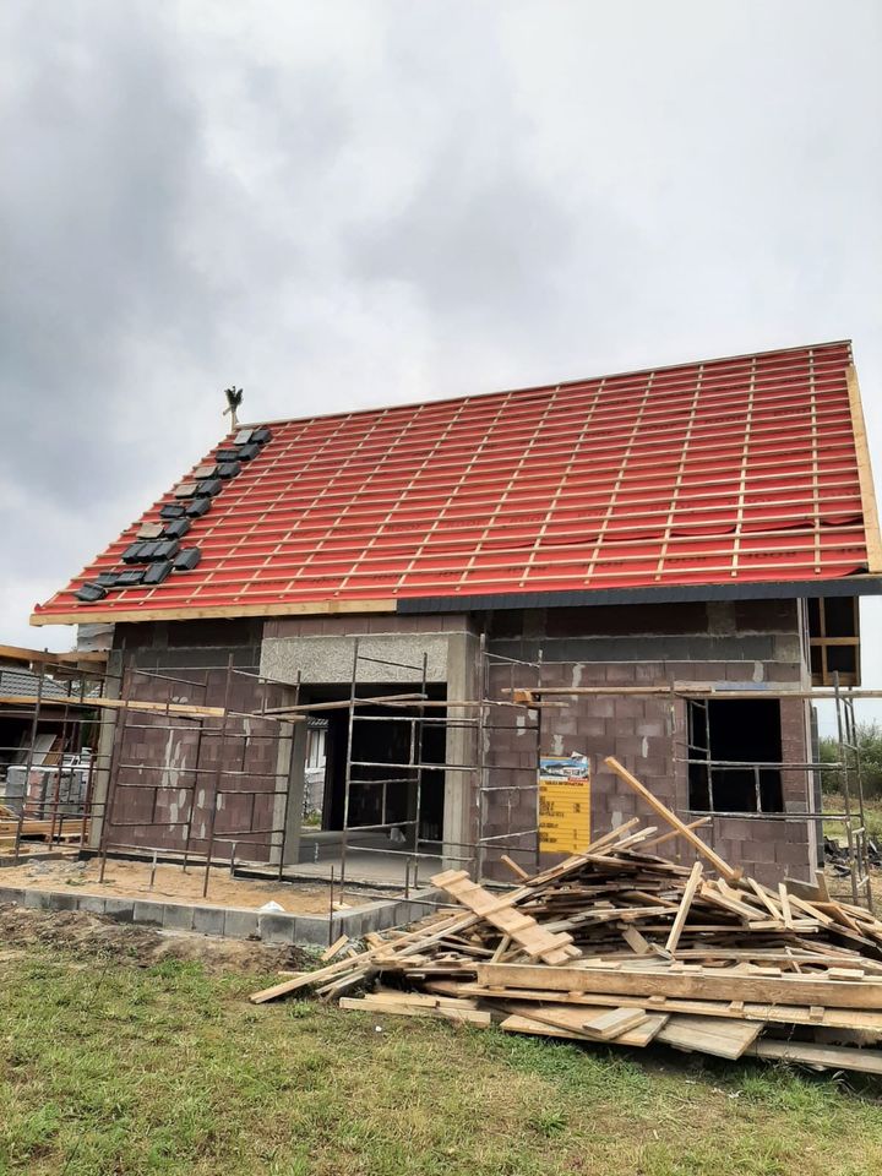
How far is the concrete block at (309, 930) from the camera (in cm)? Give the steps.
Edge pixels: (290, 938), (333, 938)
Actual size ≈ 39.6 cm
Apparent size = 333 − 290 = 43 px
Focal length ≈ 870 px
Depth = focal length × actual size / apparent size = 870 × 39.6 / 43 = 801.2 cm
